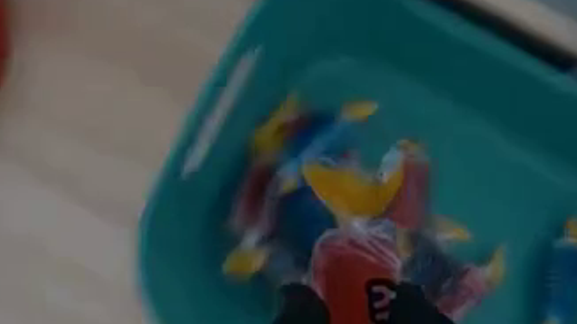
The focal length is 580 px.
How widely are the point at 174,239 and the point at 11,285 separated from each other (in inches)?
4.05

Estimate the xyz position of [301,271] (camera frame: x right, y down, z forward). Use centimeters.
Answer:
(0.5, 4.5, 23.2)

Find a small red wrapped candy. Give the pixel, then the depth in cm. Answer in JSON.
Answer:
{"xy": [349, 268], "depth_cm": 10.1}

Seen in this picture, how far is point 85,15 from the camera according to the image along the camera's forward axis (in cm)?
26.0

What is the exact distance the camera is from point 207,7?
10.28 inches

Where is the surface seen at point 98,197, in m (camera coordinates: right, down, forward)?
(-0.084, 0.016, 0.252)

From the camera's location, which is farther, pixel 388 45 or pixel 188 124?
pixel 388 45

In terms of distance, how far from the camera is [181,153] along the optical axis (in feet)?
0.579

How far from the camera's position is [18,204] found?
251 millimetres

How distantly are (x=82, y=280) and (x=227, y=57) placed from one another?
0.434 ft

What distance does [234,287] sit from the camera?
0.226 metres

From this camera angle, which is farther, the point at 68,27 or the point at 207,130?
the point at 68,27

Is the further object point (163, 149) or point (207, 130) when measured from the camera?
point (163, 149)

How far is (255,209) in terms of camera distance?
22.8 centimetres

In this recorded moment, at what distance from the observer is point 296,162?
227 mm

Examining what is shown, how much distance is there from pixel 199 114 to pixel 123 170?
9.4cm

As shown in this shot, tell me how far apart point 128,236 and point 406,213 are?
0.121 meters

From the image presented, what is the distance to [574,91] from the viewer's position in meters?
0.209
